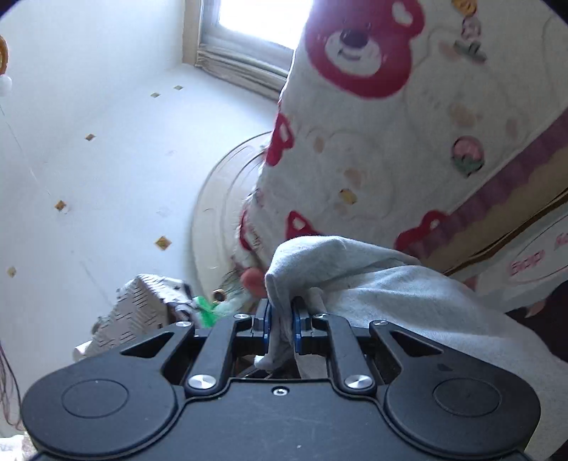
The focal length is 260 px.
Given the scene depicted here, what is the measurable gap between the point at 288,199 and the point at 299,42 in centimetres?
42.1

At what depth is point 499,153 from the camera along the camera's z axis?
1.018 ft

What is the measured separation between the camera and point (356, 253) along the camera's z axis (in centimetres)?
15.3

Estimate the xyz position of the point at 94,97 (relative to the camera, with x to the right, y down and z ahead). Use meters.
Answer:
(-1.578, -1.263, 1.590)

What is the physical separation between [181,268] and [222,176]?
66.4 centimetres

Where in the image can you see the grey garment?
(383,294)

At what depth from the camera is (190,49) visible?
205.9cm

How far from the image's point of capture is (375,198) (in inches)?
21.37

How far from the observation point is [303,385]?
2.24 inches

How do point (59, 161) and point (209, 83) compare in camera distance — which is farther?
point (209, 83)

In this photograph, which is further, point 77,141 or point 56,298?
point 77,141

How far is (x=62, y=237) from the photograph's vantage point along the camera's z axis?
128.7 centimetres

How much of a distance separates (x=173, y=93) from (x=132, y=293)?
2.049 metres

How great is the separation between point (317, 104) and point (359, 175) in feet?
0.566

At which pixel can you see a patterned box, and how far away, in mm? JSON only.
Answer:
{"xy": [142, 305], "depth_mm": 710}

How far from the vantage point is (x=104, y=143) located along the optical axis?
1.636m

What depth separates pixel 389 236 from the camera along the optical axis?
596mm

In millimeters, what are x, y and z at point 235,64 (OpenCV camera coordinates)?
(-404, -1683, 2028)
